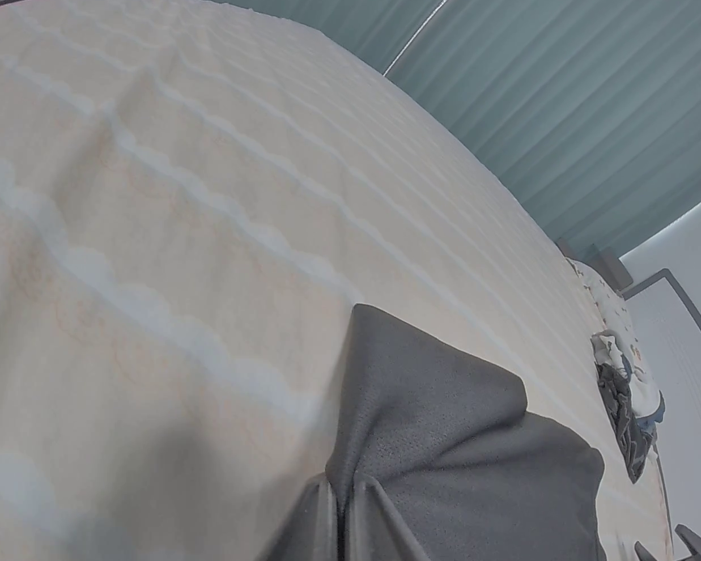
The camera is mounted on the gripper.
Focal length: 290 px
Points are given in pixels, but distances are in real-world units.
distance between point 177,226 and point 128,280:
1.5 in
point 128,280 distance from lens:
3.9 in
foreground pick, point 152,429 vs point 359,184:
Point 152,429
